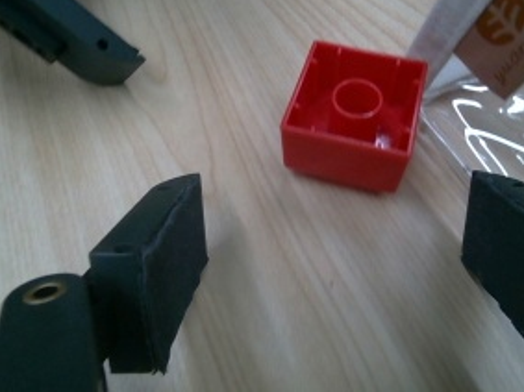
How far is the red block seen at (352, 111) from where the picture was taken (inches)?
Answer: 4.2 inches or so.
How much is the width of the red block seen at (352, 111) (inches)?
Answer: About 1.2 inches.
